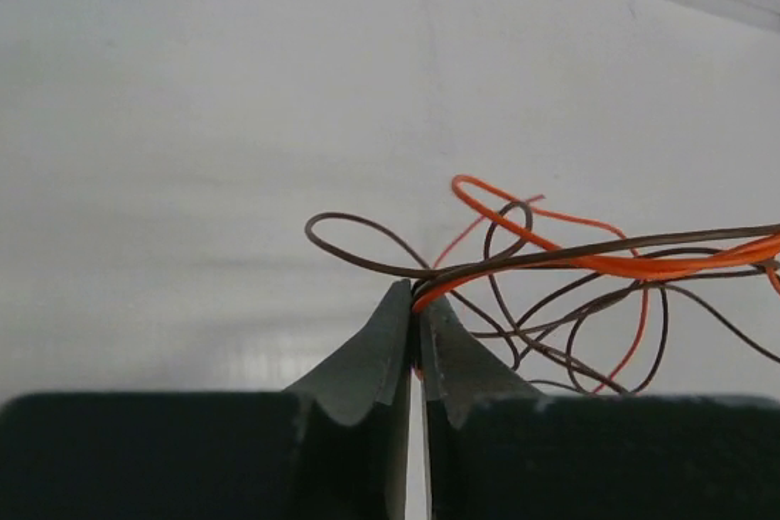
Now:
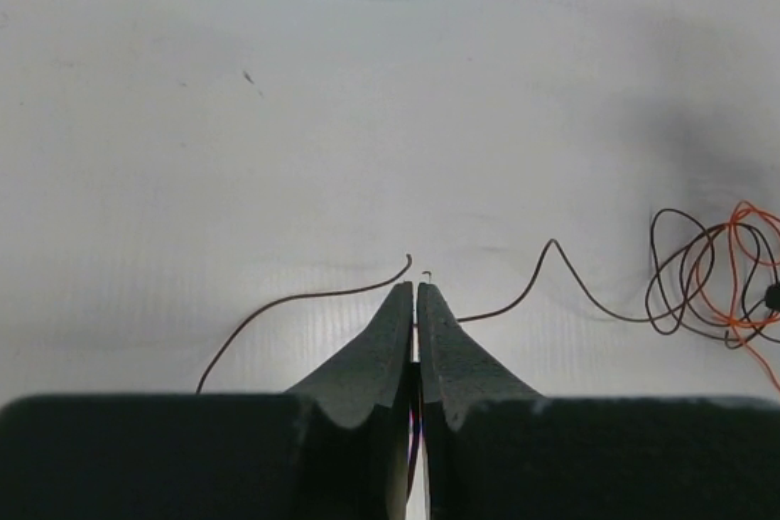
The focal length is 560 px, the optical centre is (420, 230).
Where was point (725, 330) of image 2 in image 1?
hidden
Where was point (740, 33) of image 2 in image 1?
[506, 22]
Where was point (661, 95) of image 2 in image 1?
[409, 93]
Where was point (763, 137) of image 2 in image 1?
[540, 141]
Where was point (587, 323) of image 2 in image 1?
hidden
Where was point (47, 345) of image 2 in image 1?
out of view
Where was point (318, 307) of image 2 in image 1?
out of view
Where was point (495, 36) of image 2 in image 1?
[152, 10]
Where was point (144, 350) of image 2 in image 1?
out of view
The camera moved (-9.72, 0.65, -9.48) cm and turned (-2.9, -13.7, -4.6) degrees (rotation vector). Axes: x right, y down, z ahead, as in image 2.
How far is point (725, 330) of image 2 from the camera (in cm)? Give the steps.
In image 1: hidden, so can't triangulate
Depth ≈ 37.5 cm
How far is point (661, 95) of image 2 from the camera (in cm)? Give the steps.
In image 1: (409, 93)
Lens distortion: small
Without the rotation = (409, 93) rotated by (2.9, 13.7, 4.6) degrees = (558, 63)
Disparity in x = 558 - 661 = -103 px
Pixels from centre = 558 - 420 = 138 px
Depth = (focal length * move right - pixels from centre * move ahead) / disparity = (560 * (-9.72) - 138 * (-9.48)) / (-103) = (-5443.2 - (-1308.24)) / (-103) = -4134.96 / (-103) = 40.1 cm
